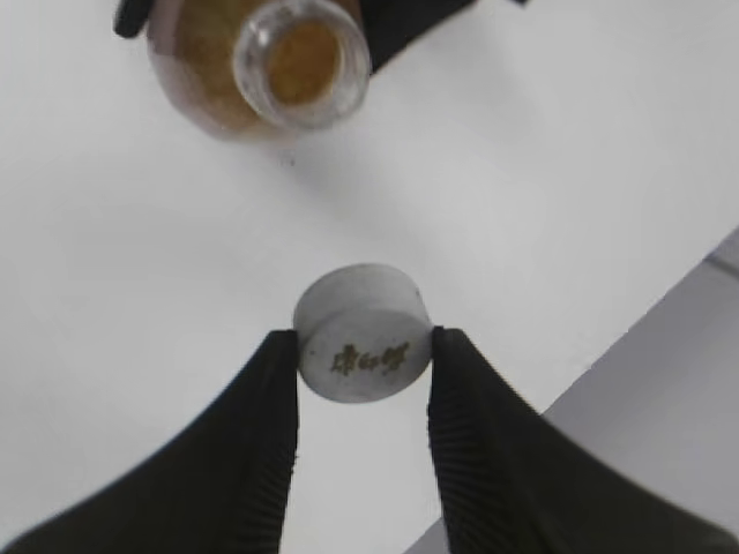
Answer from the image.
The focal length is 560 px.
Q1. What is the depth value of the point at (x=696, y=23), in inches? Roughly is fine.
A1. Approximately 16 inches.

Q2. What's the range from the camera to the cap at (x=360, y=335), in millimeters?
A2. The cap at (x=360, y=335) sits about 102 millimeters away.

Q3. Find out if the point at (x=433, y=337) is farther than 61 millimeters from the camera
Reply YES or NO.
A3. YES

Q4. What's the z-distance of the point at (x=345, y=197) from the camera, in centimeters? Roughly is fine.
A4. Around 37 centimeters.

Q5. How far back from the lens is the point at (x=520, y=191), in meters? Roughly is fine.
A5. Approximately 0.41 meters.

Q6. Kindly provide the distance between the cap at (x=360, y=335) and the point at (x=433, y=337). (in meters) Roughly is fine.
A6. About 0.02 meters.

